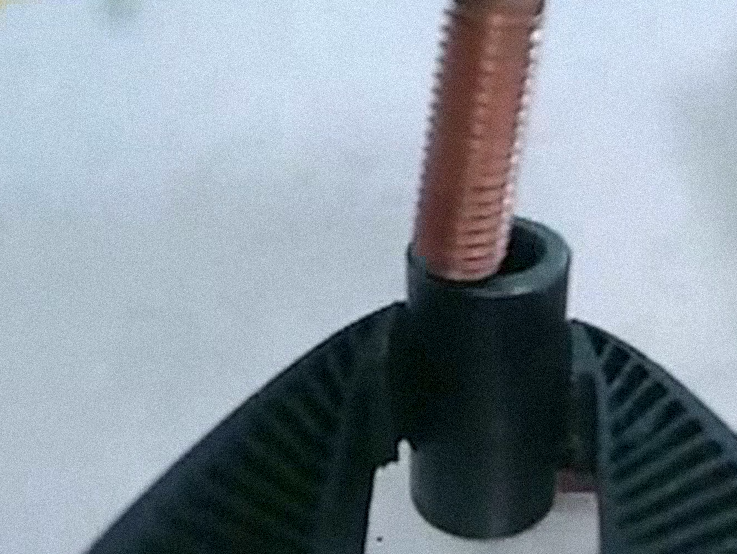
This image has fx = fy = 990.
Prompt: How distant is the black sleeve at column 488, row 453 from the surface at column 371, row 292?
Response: ~105 millimetres

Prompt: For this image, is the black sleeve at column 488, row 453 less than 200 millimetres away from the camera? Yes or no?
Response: yes

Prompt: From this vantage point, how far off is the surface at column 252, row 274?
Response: Close to 239 millimetres.

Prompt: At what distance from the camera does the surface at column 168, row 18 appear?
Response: 344 millimetres.

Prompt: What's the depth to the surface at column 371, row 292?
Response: Maybe 225 millimetres.

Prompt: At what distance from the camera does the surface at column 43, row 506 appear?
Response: Somewhere near 202 millimetres.

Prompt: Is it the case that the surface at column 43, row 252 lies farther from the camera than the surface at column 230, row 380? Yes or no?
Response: yes

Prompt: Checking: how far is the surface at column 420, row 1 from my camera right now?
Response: It's 322 millimetres away.

